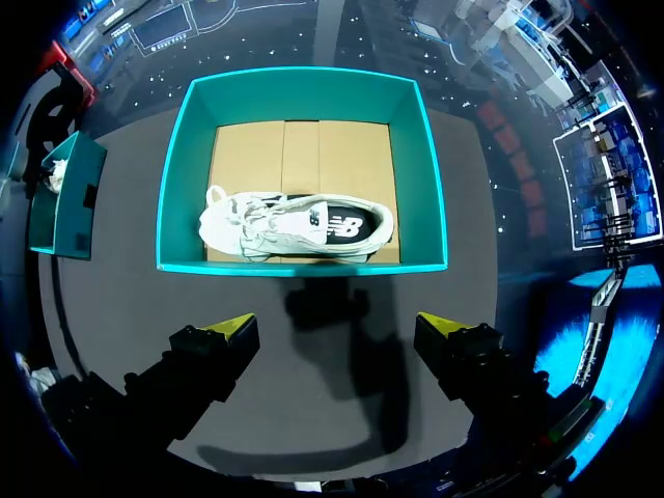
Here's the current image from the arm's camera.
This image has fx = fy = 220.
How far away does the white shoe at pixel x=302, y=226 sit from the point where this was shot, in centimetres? 26.9 cm
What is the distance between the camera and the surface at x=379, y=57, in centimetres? 44.3 cm
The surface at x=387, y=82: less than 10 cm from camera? nope
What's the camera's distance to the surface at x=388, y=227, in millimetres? 257 mm
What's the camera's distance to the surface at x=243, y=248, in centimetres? 28.8 cm
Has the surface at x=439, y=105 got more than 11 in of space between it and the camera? yep
